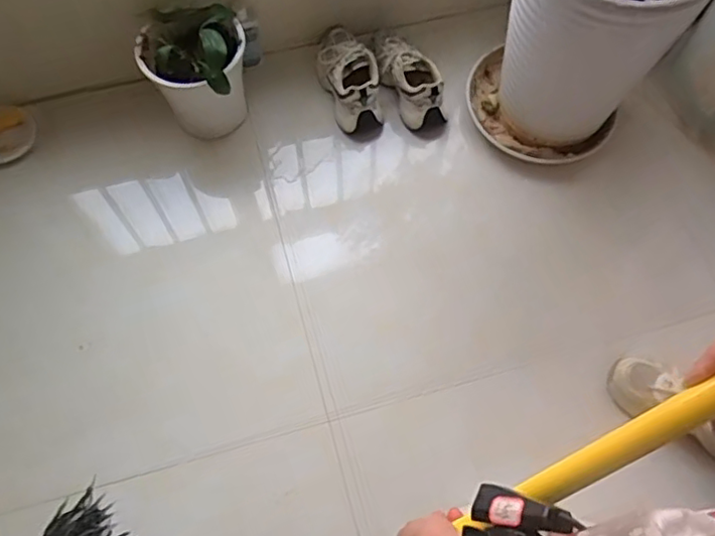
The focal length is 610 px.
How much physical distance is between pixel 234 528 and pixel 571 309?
2.446ft

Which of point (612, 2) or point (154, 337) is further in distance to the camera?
point (154, 337)

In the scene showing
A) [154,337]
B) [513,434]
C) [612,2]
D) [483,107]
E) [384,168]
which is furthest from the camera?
[384,168]

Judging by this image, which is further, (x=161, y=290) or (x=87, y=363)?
(x=161, y=290)

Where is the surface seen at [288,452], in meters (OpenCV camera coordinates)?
(-0.121, 0.324, 1.069)

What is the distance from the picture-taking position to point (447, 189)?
6.996 ft

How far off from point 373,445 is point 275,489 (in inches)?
7.26

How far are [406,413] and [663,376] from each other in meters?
0.445

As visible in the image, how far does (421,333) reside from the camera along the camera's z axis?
4.029 feet

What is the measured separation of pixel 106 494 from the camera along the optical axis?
1.030m

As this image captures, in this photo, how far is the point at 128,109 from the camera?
4.482 ft

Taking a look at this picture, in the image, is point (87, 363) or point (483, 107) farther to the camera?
point (483, 107)

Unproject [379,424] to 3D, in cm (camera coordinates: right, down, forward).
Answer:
(3.9, 28.1, 109.3)

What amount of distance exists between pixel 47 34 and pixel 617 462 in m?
1.327

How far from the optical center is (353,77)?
1.306m

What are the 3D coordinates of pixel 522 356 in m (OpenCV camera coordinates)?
(0.313, 0.167, 1.159)

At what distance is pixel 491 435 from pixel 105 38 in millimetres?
1147

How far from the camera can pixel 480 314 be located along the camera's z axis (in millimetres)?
1244

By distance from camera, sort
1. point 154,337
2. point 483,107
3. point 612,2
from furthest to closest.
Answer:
point 483,107
point 154,337
point 612,2

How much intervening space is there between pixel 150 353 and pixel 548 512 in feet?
3.062

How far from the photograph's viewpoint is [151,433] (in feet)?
3.542

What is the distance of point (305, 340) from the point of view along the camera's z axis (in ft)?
4.044

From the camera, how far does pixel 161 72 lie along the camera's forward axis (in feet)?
3.831
